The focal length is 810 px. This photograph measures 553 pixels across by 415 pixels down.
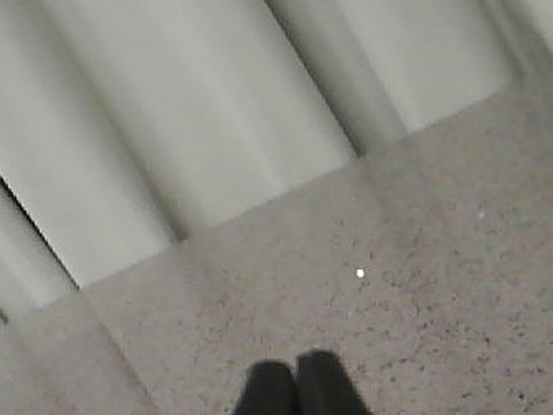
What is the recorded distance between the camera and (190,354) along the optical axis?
470 millimetres

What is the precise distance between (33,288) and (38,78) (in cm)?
18.3

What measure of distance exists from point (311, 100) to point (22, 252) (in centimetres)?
27.4

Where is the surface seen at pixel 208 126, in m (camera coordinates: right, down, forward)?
(-0.054, -0.064, 0.640)

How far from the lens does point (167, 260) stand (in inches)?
25.57

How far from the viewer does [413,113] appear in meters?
0.62

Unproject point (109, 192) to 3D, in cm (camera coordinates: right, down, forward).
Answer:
(-13.5, -1.2, 65.8)

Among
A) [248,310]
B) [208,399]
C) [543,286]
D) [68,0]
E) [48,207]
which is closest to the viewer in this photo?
[543,286]

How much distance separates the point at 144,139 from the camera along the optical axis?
650 millimetres

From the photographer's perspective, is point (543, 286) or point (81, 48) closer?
point (543, 286)

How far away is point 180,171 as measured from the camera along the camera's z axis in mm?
657

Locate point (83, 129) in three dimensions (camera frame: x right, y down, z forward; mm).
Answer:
(-152, -61, 640)

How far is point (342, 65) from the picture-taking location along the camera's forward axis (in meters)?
0.62

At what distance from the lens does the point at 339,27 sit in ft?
2.01

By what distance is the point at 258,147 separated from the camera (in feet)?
2.09

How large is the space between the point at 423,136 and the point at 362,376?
0.953ft

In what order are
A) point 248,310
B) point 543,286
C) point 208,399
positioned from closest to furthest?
point 543,286 → point 208,399 → point 248,310

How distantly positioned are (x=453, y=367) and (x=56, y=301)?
0.45 meters

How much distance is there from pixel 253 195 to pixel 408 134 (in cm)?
13.4

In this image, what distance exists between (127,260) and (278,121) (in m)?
0.17

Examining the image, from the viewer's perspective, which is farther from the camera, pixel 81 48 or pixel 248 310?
pixel 81 48

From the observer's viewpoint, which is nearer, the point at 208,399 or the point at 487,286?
the point at 487,286

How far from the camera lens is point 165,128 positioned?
64.4 centimetres
